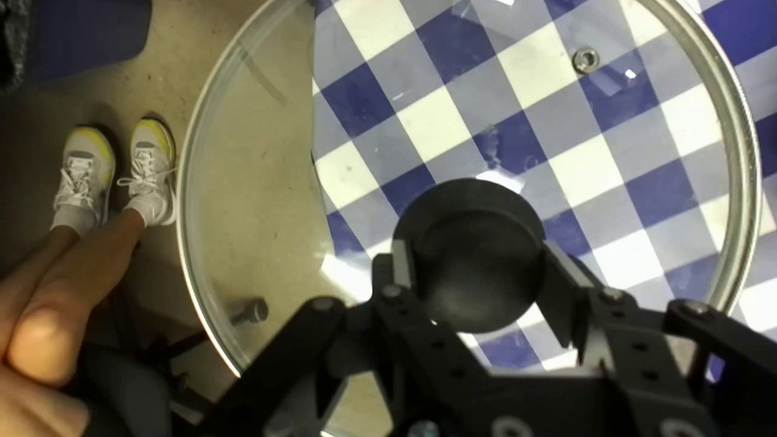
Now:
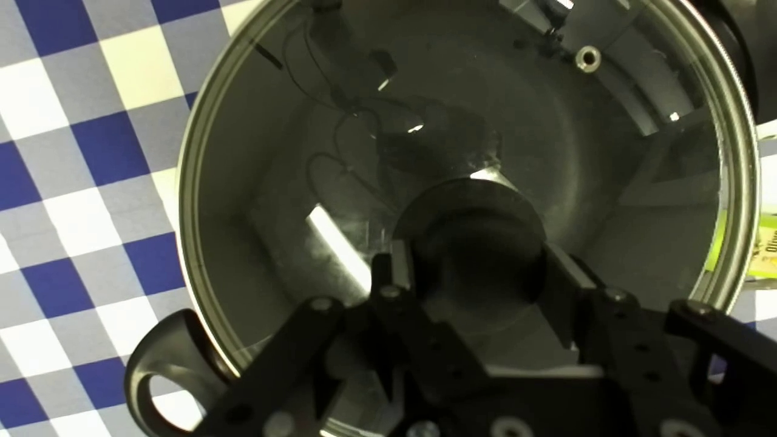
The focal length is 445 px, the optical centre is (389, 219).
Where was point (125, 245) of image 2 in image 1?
[626, 183]
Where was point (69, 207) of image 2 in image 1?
[573, 159]
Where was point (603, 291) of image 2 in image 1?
on the gripper
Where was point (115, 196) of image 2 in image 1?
[619, 136]
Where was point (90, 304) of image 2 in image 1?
[587, 249]
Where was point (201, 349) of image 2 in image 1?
out of view
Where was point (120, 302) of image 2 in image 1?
[617, 240]
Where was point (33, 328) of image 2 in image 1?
hidden
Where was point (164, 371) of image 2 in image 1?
out of view
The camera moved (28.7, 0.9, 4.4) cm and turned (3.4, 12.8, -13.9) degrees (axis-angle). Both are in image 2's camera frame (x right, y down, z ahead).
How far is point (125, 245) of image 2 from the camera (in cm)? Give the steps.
In image 1: (626, 183)
Lens distortion: small
With the camera's turn undone = (626, 183) rotated by (-3.4, -12.8, 13.9) degrees = (510, 253)
Parallax in x = 510 - 125 = 385 px
Pixels from centre = 510 - 389 = 121 px
Depth = (focal length * move right - pixels from centre * move ahead) / parallax = (445 * 28.7 - 121 * 4.4) / 385 = (12771.5 - 532.4) / 385 = 12239.1 / 385 = 31.8 cm
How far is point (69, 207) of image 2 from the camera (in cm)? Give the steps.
In image 1: (573, 159)
Lens distortion: small
With the camera's turn undone = (573, 159) rotated by (-3.4, -12.8, 13.9) degrees = (470, 220)
Parallax in x = 470 - 69 = 401 px
Pixels from centre = 470 - 389 = 81 px
Depth = (focal length * move right - pixels from centre * move ahead) / parallax = (445 * 28.7 - 81 * 4.4) / 401 = (12771.5 - 356.4) / 401 = 12415.1 / 401 = 31.0 cm
